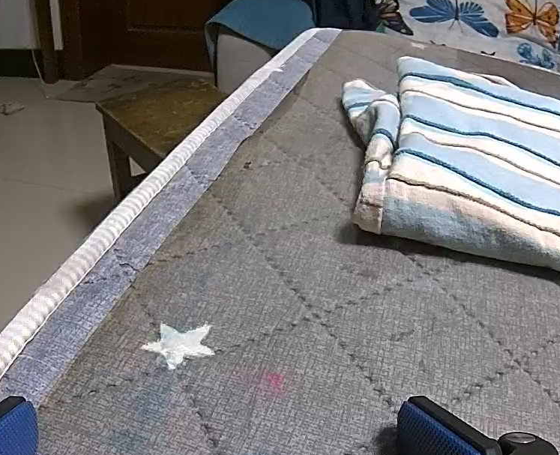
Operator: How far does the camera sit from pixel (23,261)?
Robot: I'd estimate 1.285 meters.
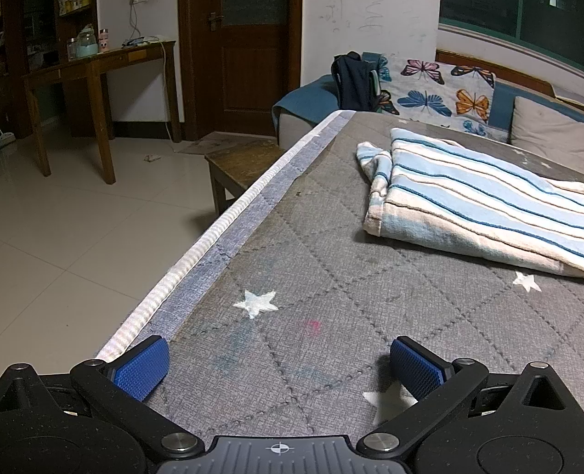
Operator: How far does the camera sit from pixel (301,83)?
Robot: I'd estimate 2.022 meters.
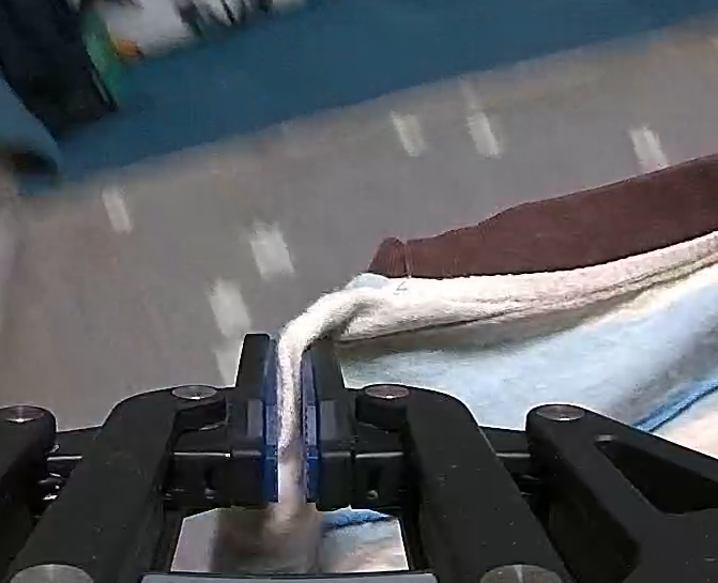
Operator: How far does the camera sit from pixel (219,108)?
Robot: I'd estimate 1.282 meters.
